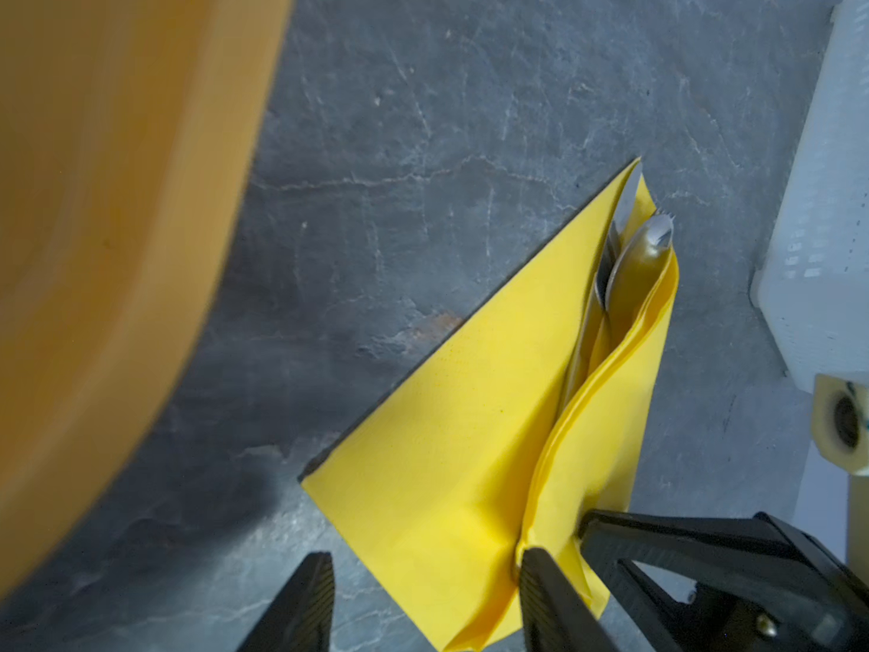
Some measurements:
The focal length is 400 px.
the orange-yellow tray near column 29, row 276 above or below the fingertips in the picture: above
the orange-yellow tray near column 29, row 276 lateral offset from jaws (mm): left 72
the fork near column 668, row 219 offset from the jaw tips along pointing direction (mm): 122
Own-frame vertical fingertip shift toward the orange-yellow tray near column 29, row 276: up
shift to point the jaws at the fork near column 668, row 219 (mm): right 115, up 56
